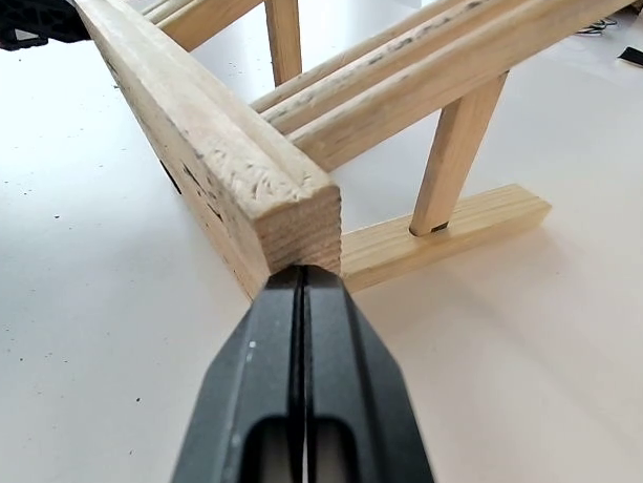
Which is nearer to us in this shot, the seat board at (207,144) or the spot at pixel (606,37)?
seat board at (207,144)
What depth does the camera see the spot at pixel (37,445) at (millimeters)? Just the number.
152
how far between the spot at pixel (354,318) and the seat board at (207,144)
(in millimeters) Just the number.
65
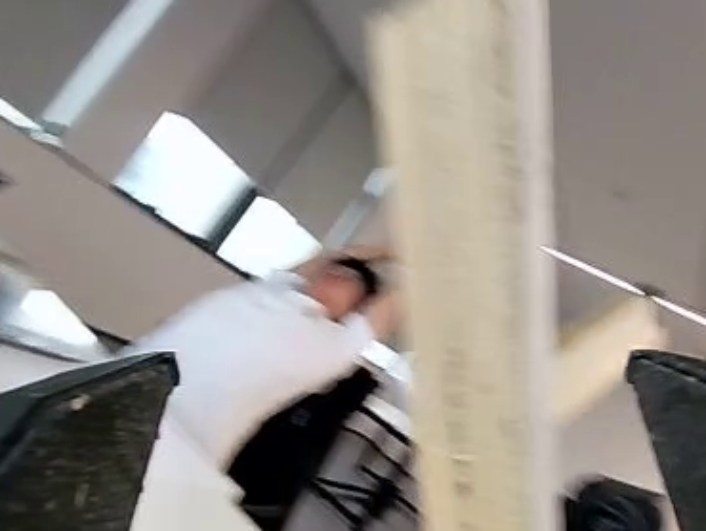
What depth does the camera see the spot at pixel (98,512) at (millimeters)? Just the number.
73
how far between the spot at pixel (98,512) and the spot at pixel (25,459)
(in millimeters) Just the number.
17
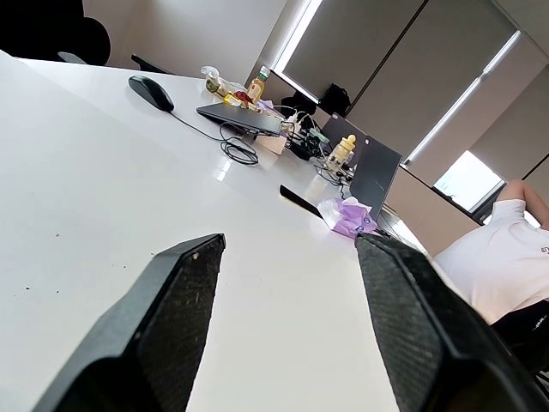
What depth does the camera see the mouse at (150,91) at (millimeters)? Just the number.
570
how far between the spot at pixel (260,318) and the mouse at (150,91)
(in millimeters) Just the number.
557
